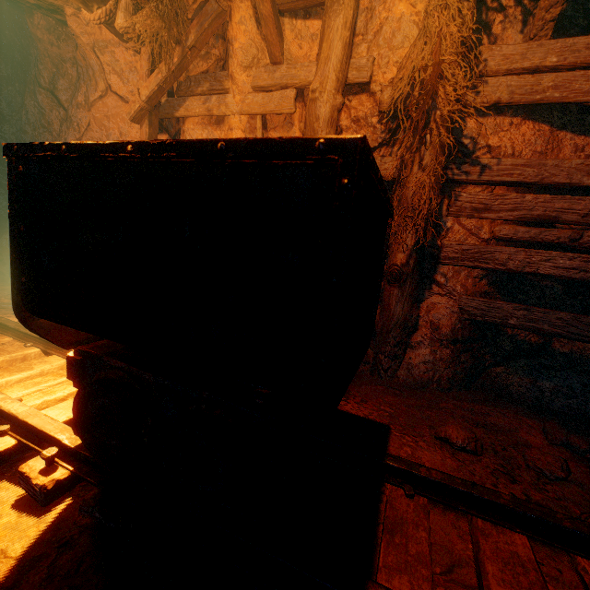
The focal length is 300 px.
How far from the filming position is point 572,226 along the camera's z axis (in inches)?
115

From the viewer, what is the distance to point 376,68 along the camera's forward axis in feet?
10.3

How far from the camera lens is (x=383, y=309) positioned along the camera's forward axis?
3.05 metres

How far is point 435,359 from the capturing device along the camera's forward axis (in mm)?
2975

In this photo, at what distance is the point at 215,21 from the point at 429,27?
94.0 inches

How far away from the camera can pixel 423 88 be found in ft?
9.00

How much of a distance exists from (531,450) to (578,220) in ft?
6.62

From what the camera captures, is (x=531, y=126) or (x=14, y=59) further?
(x=14, y=59)

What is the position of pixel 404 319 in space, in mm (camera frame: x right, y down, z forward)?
(1098, 246, 2965)

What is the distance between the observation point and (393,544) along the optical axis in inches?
48.5

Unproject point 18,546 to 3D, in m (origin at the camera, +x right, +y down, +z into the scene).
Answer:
(-1.07, 0.98, 1.15)

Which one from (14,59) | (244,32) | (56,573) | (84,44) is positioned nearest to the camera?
(56,573)

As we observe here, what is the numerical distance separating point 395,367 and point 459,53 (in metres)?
2.89

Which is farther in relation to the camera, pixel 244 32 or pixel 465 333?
pixel 244 32

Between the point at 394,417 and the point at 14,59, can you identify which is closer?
the point at 394,417

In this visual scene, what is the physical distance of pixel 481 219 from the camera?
2.93 m

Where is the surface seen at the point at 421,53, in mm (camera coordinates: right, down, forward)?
(1176, -2245, 2736)

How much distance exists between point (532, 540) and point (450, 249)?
2347mm

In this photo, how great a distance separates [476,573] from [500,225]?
275cm

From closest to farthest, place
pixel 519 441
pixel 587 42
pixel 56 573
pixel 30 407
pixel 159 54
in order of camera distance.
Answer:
1. pixel 56 573
2. pixel 30 407
3. pixel 519 441
4. pixel 587 42
5. pixel 159 54

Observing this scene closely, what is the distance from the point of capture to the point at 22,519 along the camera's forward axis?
1258mm

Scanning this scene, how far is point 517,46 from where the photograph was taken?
2646 millimetres

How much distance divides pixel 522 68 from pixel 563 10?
0.85 metres
